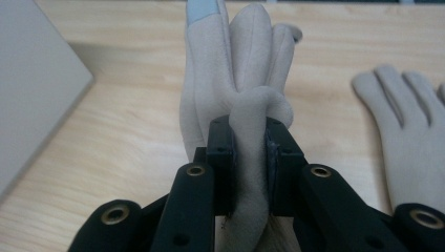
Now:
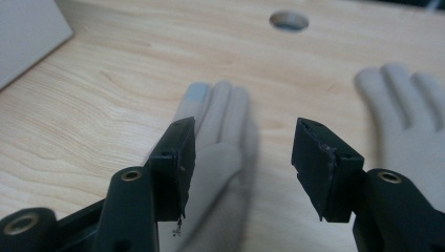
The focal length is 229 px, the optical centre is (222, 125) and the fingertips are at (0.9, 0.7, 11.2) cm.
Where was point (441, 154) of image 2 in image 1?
[434, 147]
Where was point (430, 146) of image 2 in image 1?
[424, 141]
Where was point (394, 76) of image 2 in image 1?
[384, 77]
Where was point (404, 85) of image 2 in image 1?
[395, 85]
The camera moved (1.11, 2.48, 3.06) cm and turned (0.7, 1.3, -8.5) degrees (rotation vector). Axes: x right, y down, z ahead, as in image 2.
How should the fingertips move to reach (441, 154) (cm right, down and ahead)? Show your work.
Same point in image 1: (434, 147)
Lens distortion: small
Corrected for the turn = (434, 147) rotated by (-0.7, -1.3, 8.5) degrees = (419, 180)
Parallax in y = 180 - 154 = 26 px
Pixels from centre = 180 - 125 = 55 px
Depth = (focal length · move down - pixels from centre · move ahead) / parallax = (229 · 2.48 - 55 · 3.06) / 26 = (567.92 - 168.3) / 26 = 399.62 / 26 = 15.4 cm
Right of the camera ≈ 14.9 cm
Down from the camera ≈ 2.0 cm
Offset = (right, down, depth) - fingertips = (14.9, 2.0, 15.4) - (0.9, 0.7, 11.2) = (14.0, 1.3, 4.2) cm
Between the fingers? no
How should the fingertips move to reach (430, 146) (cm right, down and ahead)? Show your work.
Same point in image 1: (424, 141)
Lens distortion: small
Corrected for the turn = (424, 141) rotated by (-0.7, -1.3, 8.5) degrees = (411, 172)
Parallax in y = 172 - 146 = 26 px
Pixels from centre = 172 - 125 = 47 px
Depth = (focal length · move down - pixels from centre · move ahead) / parallax = (229 · 2.48 - 47 · 3.06) / 26 = (567.92 - 143.82) / 26 = 424.1 / 26 = 16.3 cm
Right of the camera ≈ 15.0 cm
Down from the camera ≈ 1.5 cm
Offset = (right, down, depth) - fingertips = (15.0, 1.5, 16.3) - (0.9, 0.7, 11.2) = (14.1, 0.8, 5.1) cm
Between the fingers? no
